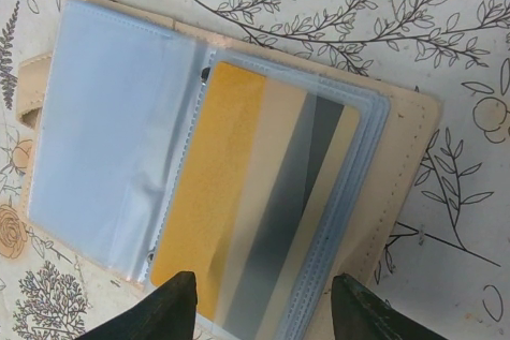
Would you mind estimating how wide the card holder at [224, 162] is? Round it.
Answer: 0.10 m
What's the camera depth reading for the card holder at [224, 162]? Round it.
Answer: 0.16 m
